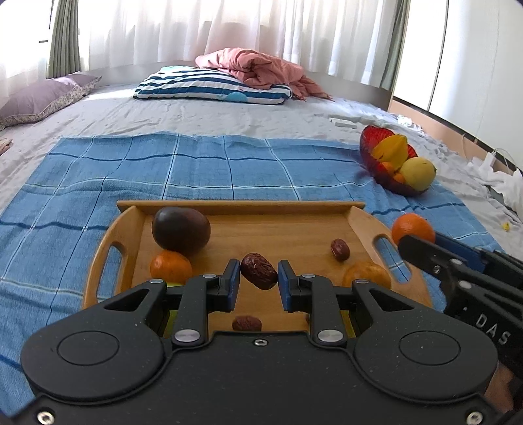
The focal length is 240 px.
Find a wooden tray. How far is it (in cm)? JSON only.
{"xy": [296, 232], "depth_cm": 32.3}
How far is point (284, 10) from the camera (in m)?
1.177
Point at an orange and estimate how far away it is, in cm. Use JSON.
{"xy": [409, 223], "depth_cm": 15.2}
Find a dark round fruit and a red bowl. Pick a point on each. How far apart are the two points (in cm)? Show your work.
Dark round fruit: pixel (182, 230), depth ≈ 23.1 cm
Red bowl: pixel (373, 135), depth ≈ 54.4 cm
Offset across the image ≈ 40.9 cm
Depth offset = 54.4 - 23.1 = 31.3 cm
Distance = √(offset across the image² + depth offset²) = √(40.9² + 31.3²) = 51.5 cm
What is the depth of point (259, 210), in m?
0.339
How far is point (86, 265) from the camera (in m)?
0.222
